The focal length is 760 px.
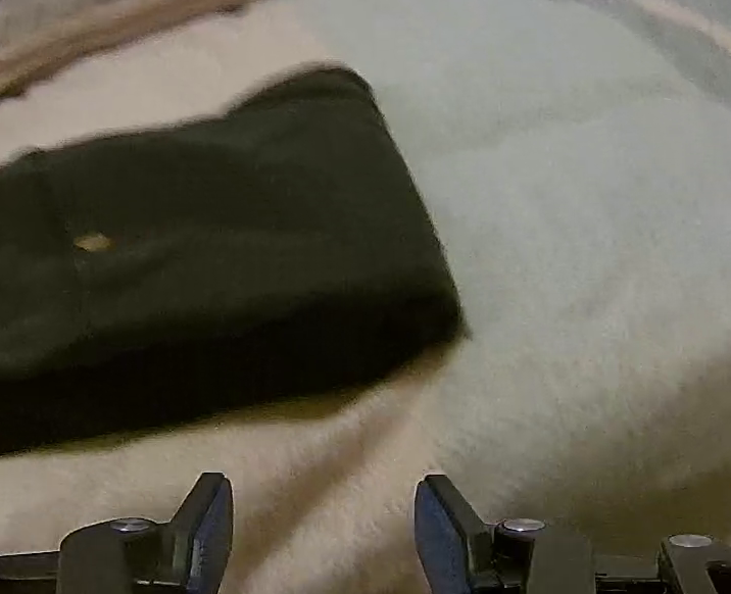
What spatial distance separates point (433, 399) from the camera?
255 millimetres

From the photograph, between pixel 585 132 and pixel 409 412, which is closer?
pixel 409 412

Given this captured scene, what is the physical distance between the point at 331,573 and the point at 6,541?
122 millimetres

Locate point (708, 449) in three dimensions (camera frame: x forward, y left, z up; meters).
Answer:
(0.234, -0.115, -0.051)

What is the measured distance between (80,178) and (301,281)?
15.5cm

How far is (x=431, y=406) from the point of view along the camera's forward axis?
25.3cm

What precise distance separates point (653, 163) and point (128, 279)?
0.827 ft

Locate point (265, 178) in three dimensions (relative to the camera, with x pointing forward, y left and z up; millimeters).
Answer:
(339, 45, 54)

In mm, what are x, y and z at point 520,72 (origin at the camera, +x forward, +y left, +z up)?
(495, -106, 152)

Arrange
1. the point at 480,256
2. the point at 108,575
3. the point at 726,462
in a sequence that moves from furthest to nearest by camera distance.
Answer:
the point at 480,256 > the point at 726,462 > the point at 108,575

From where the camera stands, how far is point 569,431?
240 mm

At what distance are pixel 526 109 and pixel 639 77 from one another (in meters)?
0.080

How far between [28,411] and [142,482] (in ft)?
0.190

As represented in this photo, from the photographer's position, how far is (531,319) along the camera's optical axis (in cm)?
27.7

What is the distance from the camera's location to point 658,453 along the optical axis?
9.23 inches

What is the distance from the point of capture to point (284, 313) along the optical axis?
257mm

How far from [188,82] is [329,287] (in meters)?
0.482

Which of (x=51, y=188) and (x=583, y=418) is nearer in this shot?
(x=583, y=418)

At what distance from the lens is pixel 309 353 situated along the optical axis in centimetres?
26.1

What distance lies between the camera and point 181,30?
842 mm

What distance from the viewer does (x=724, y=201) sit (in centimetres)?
31.6

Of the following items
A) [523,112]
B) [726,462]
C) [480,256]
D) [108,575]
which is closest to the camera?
[108,575]

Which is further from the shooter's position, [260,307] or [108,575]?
[260,307]
